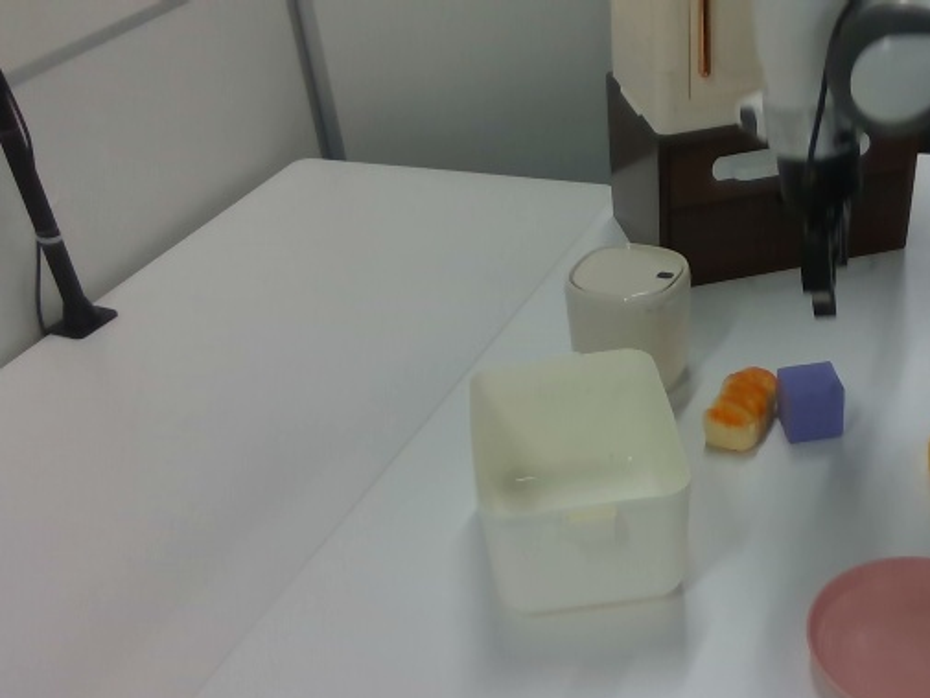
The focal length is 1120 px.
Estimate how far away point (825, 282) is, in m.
1.048
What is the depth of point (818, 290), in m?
1.056
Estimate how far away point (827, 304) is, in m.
1.085
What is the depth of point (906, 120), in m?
0.868
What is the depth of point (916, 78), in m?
0.838
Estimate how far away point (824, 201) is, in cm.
103.4
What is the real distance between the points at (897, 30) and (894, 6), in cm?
2.3
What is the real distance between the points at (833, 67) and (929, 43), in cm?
7.5
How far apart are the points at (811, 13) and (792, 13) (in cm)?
1.5
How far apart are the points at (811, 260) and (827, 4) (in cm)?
22.6
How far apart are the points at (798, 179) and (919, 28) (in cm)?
21.9
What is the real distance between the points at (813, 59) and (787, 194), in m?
0.142
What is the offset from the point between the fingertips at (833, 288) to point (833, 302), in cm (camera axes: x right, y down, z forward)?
-1.0, 2.1, -4.8
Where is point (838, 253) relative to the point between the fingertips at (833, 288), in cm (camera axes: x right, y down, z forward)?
-1.1, -2.3, -7.4
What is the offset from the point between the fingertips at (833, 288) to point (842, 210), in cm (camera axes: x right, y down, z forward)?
-0.3, -6.7, -5.3
